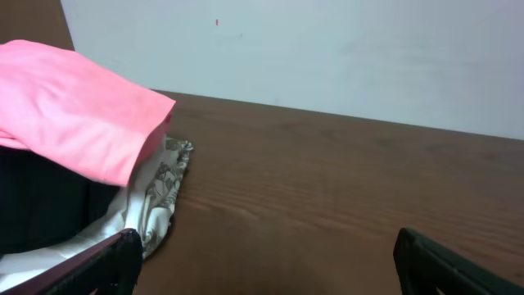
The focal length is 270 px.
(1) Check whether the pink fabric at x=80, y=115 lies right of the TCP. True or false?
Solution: false
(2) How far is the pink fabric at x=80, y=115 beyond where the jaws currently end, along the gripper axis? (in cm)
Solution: about 14.1 centimetres
